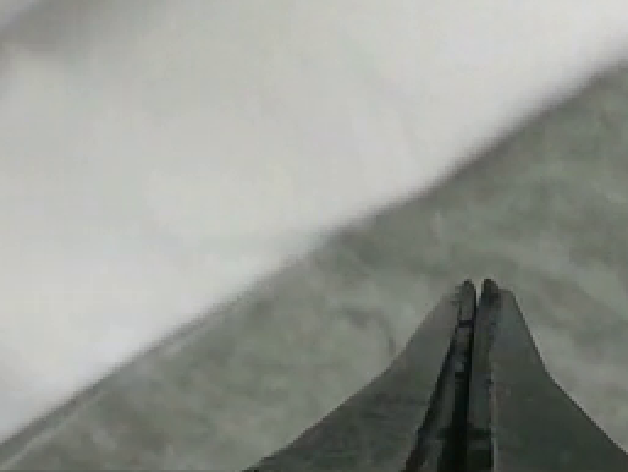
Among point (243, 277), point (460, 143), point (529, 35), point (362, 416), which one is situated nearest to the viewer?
point (362, 416)

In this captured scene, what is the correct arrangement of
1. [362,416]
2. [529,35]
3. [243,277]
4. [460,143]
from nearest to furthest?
[362,416], [529,35], [460,143], [243,277]

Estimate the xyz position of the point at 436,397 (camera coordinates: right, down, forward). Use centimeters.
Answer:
(1.3, 1.6, 9.8)

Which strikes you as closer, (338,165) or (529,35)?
(529,35)

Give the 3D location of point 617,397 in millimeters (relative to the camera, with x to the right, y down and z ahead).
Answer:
(84, 45, 259)

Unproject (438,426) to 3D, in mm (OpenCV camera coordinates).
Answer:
(12, 18, 91)

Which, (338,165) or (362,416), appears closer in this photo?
(362,416)

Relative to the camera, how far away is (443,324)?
124mm

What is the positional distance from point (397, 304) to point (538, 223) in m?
0.05

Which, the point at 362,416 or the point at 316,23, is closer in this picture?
the point at 362,416

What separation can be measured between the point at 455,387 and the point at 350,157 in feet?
0.50

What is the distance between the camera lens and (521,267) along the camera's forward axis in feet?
0.81

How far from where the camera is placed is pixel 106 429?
1.092ft

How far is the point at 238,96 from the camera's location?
25.3 centimetres

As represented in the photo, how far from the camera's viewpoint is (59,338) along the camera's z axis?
318 millimetres

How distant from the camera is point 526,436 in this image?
0.09 m

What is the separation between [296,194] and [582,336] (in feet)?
0.28

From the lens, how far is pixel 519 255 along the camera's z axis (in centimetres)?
24.7

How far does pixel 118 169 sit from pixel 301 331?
6.8 cm

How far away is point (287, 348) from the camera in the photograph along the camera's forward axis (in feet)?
0.95

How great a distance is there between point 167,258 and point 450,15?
11.4 cm

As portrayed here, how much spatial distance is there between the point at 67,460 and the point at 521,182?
0.20 meters

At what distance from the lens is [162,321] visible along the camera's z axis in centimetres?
30.1
